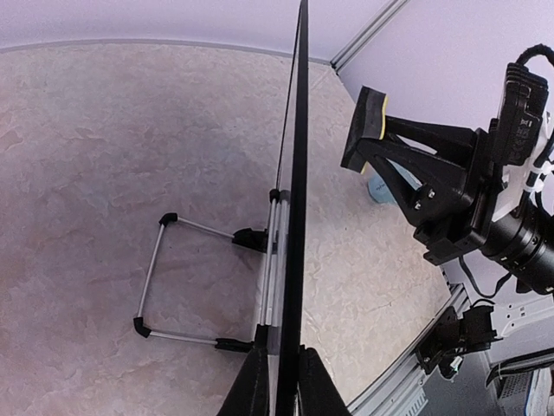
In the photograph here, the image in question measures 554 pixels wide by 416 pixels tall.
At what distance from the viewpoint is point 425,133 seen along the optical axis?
7.71 inches

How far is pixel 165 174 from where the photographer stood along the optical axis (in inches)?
15.83

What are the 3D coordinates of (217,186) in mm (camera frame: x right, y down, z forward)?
(-88, -32, 440)

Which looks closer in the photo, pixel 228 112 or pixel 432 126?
pixel 432 126

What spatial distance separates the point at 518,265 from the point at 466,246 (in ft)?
0.227

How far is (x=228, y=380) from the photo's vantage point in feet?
1.070

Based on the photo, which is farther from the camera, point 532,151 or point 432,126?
point 432,126

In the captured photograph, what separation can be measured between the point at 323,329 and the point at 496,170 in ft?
1.121

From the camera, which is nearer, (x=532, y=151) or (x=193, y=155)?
(x=532, y=151)

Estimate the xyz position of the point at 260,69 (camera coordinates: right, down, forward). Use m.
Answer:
(-0.039, -0.303, 0.623)

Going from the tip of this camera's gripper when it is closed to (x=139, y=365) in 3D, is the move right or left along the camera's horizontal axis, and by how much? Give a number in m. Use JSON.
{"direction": "left", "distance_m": 0.153}

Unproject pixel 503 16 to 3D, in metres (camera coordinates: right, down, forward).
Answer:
(0.522, -0.443, 0.472)

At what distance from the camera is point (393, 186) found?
0.697 feet

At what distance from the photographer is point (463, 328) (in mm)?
504

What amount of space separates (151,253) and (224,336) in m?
0.136

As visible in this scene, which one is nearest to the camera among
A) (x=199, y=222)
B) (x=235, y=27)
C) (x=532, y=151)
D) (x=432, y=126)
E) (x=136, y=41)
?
(x=532, y=151)

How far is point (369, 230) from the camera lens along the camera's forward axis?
58.1cm

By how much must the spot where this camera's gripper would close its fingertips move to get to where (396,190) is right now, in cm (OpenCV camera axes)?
(8.5, -6.4, 11.8)

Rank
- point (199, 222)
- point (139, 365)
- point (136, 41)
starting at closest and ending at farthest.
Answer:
point (139, 365)
point (199, 222)
point (136, 41)

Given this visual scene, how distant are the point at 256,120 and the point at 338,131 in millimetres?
221

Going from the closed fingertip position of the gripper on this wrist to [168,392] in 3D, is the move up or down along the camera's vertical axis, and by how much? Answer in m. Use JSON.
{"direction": "down", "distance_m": 0.154}

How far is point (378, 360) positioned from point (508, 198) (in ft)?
1.324

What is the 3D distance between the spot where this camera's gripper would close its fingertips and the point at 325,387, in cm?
2.8

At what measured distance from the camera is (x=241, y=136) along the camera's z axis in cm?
50.7

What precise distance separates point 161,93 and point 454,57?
67.0 cm

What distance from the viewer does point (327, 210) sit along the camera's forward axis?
54.1 centimetres

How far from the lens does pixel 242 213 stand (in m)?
0.444
